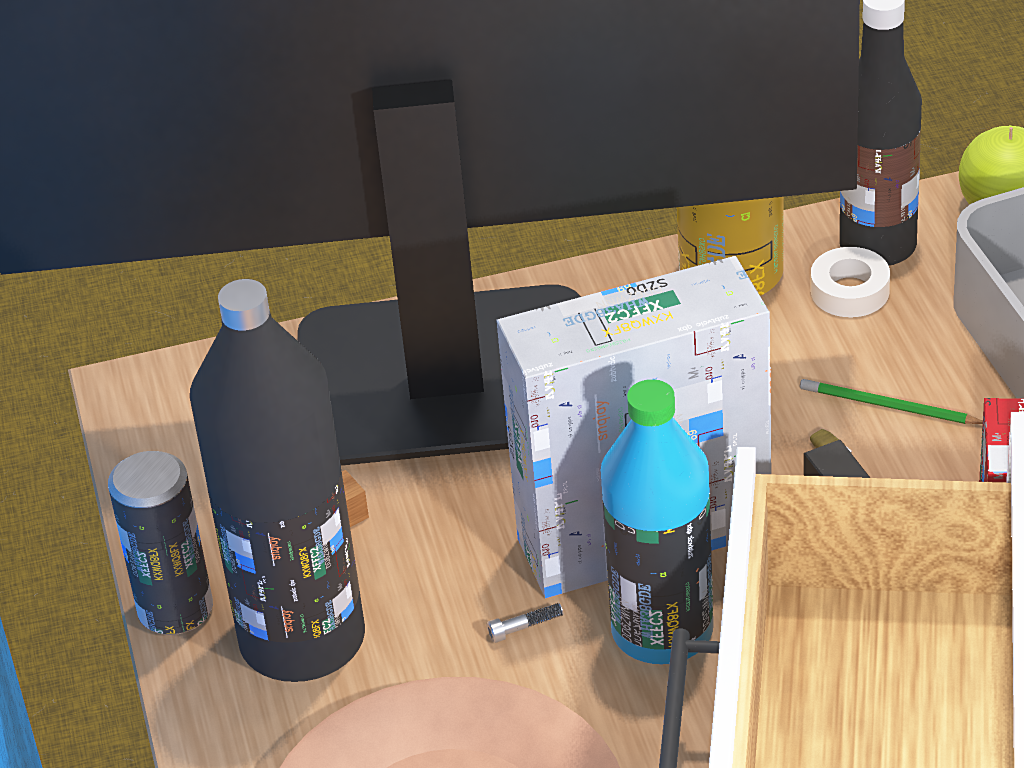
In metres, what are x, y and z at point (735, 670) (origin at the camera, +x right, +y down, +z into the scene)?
(0.136, 0.174, 1.764)

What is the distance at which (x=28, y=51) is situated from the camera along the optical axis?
1946mm

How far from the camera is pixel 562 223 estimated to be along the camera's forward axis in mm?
3629

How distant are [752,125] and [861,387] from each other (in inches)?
9.10

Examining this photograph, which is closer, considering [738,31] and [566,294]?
[738,31]

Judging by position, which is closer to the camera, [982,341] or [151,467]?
[151,467]

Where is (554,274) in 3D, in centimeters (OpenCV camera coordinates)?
(3.3, -8.5, 225.8)

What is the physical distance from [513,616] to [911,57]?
1993 millimetres

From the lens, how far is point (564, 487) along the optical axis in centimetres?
194.3

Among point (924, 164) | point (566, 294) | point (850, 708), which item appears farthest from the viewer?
point (924, 164)

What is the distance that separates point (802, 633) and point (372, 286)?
168.5 centimetres

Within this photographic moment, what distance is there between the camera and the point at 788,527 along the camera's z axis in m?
1.938

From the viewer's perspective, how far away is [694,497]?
73.37 inches

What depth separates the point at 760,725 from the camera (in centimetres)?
189.1

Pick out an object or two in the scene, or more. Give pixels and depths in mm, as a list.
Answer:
- monitor [405, 153]: 1995 mm
- bottle [656, 529]: 1869 mm

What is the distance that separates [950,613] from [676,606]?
0.188 m

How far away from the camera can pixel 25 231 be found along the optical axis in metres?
2.051

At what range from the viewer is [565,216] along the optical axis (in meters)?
2.077
